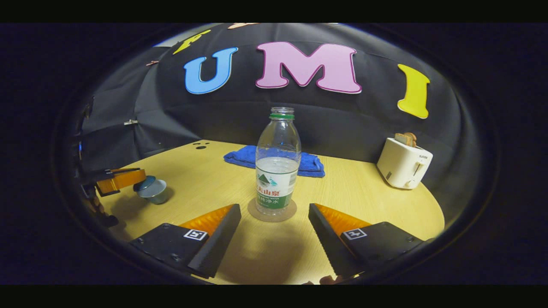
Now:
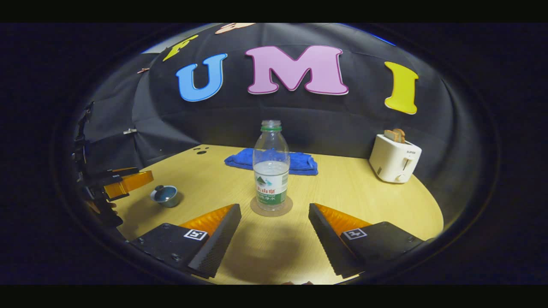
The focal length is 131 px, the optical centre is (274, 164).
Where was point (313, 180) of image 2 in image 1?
[319, 182]
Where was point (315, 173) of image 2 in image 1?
[322, 175]
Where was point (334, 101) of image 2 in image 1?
[346, 100]
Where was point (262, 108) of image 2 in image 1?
[269, 104]
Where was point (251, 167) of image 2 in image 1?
[252, 165]
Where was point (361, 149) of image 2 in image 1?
[369, 152]
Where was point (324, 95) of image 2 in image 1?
[336, 93]
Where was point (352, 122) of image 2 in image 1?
[362, 123]
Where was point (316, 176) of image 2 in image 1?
[323, 178]
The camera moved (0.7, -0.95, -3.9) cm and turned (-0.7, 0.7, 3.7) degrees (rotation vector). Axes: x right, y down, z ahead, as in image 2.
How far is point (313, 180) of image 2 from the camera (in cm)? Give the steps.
Same point in image 1: (319, 182)
Lens distortion: small
Without the rotation = (319, 182) rotated by (0.7, -0.7, -3.7) degrees = (318, 177)
Parallax in x = 318 - 313 = 5 px, too small to triangulate
Depth by eye ~ 37.7 cm
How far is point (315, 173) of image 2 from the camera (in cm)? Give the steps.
Same point in image 1: (322, 175)
Lens distortion: small
Without the rotation = (322, 175) rotated by (0.7, -0.7, -3.7) degrees = (321, 170)
Parallax in x = 321 - 315 = 6 px, too small to triangulate
Depth by eye ~ 40.4 cm
